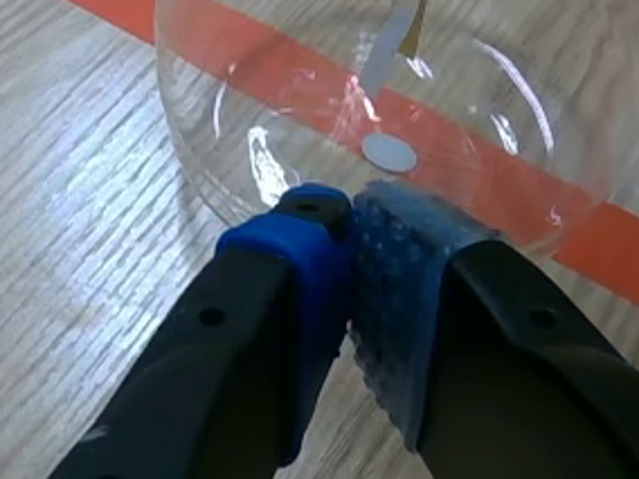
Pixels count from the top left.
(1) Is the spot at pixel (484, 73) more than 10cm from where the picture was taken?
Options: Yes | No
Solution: Yes
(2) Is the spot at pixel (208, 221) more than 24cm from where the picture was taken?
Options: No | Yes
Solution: No
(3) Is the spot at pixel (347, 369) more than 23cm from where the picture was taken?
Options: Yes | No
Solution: No
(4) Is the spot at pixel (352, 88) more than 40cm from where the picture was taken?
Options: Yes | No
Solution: No
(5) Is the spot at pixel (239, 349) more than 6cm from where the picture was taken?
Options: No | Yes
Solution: Yes
